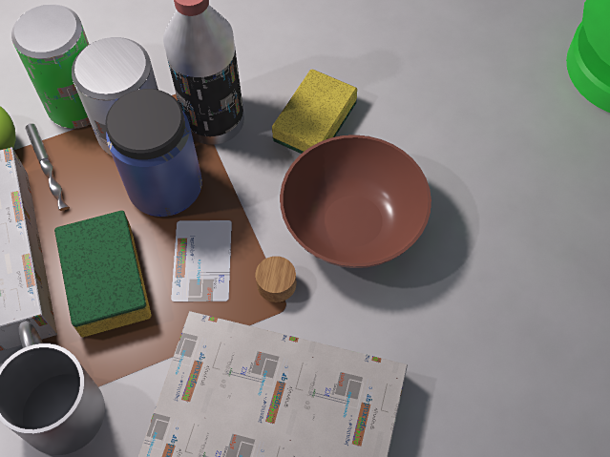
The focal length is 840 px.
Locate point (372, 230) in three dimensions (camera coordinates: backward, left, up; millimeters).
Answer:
(-819, -66, -2)

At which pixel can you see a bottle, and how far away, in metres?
[204, 71], 0.766 metres

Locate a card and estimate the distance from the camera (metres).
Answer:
[201,260], 0.809 metres

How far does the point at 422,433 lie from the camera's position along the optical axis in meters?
0.731

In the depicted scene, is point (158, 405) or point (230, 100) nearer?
point (158, 405)

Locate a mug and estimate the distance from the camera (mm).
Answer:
(49,396), 746 mm

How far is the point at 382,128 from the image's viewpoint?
0.880 metres

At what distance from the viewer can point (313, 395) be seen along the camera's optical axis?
0.718 metres

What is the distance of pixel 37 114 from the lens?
894 millimetres

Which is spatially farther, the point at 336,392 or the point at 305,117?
the point at 305,117

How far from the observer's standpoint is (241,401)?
0.717 m

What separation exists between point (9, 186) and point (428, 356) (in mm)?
422

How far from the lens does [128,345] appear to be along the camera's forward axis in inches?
30.36

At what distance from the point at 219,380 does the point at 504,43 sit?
0.491 metres

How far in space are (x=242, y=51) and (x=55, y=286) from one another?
330mm

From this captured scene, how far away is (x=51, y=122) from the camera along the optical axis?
889 mm

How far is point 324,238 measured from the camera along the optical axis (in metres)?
0.815

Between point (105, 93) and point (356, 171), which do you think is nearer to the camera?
point (105, 93)

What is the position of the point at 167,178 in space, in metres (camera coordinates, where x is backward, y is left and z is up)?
(-0.770, 0.126, 0.045)

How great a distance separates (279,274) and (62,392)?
0.220m
